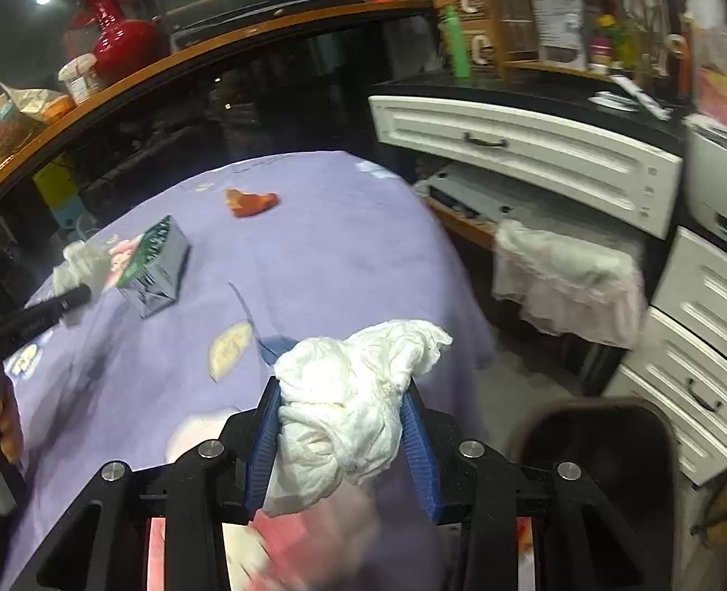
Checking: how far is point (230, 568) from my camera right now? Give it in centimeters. 11.2cm
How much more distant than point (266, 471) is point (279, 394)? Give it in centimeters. 2.5cm
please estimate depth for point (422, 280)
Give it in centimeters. 23.3cm
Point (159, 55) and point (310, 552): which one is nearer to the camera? point (310, 552)
